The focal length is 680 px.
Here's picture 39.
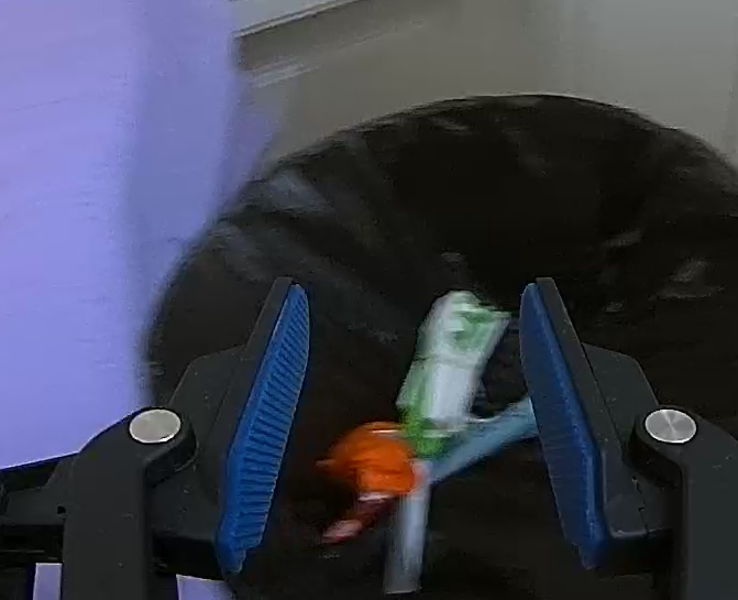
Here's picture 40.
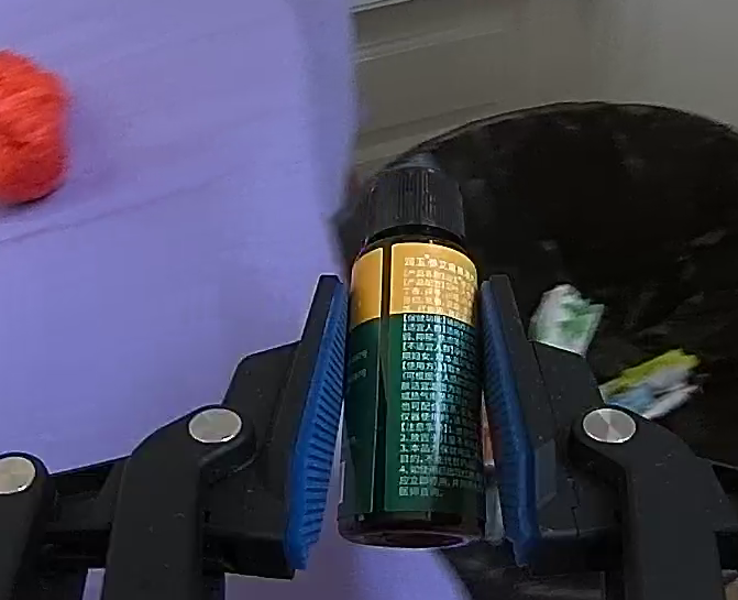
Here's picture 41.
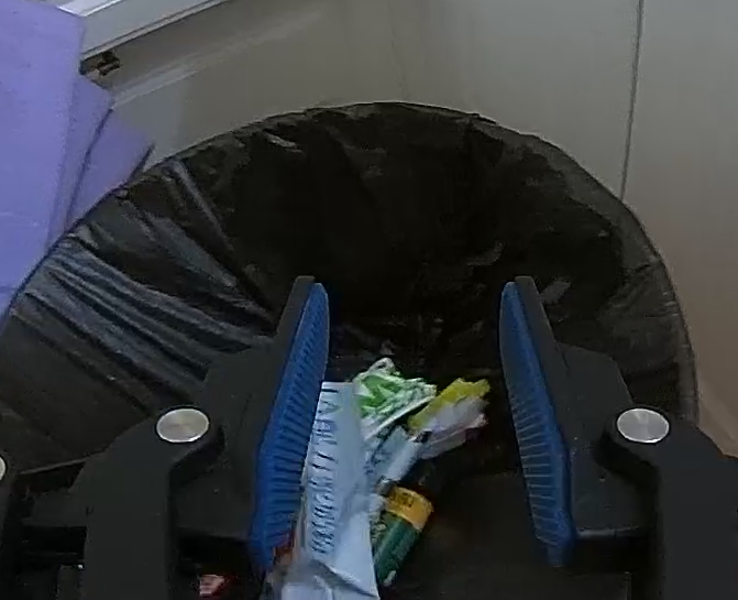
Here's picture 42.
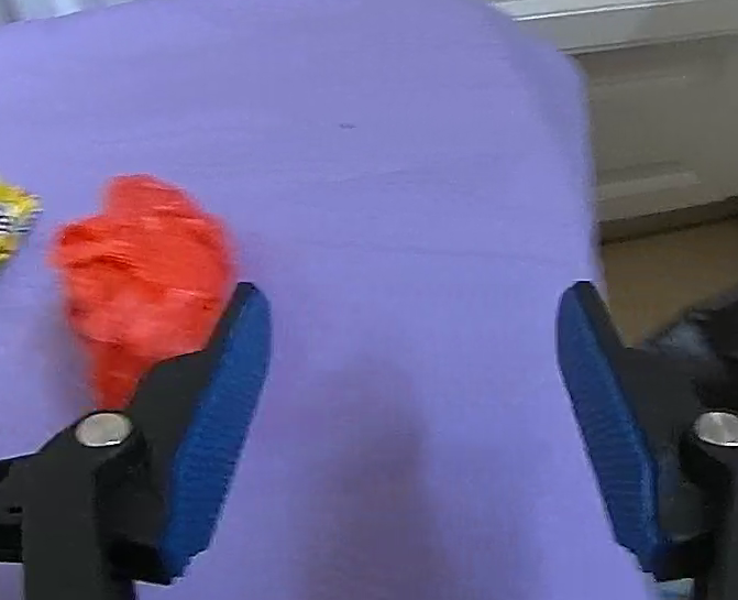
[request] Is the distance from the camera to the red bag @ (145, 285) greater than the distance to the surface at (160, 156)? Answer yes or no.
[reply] No.
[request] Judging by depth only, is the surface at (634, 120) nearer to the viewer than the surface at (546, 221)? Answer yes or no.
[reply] No.
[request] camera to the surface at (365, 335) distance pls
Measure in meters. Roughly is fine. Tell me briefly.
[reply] 0.19 metres, roughly.
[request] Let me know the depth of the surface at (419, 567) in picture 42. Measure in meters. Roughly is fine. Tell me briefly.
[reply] The surface at (419, 567) in picture 42 sits about 0.15 metres away.
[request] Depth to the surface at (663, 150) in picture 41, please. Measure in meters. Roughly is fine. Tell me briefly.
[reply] Close to 0.45 metres.
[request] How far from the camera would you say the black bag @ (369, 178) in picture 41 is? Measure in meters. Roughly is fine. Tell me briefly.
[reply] 0.31 metres, roughly.
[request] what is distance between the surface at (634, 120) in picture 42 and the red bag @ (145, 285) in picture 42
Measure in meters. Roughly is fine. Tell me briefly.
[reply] Around 0.69 metres.
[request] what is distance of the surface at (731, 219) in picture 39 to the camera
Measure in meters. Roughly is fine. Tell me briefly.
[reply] Depth: 0.26 metres.
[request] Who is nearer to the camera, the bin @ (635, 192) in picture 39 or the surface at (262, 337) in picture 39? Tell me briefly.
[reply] The surface at (262, 337) in picture 39 is nearer.
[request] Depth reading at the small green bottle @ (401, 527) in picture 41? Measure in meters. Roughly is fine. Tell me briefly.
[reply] 0.29 metres.
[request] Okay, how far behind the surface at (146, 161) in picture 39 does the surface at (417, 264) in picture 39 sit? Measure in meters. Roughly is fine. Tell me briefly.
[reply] About 0.11 metres.
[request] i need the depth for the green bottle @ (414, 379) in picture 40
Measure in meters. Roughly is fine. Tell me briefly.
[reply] 0.11 metres.
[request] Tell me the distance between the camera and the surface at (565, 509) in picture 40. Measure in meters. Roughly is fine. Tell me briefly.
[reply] About 0.07 metres.
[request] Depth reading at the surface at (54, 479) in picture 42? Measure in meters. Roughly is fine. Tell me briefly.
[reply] The depth is 0.07 metres.
